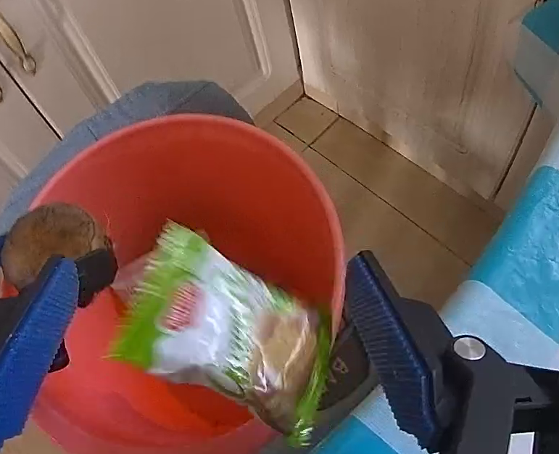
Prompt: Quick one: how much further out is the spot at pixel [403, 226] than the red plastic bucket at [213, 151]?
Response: roughly 45.6 cm

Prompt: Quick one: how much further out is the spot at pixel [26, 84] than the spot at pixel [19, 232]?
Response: roughly 21.8 cm

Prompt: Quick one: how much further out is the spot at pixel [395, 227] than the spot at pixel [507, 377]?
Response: roughly 68.1 cm

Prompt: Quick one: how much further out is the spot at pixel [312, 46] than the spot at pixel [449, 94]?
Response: roughly 15.8 cm

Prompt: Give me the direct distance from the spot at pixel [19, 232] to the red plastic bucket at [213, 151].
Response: roughly 13.9 cm

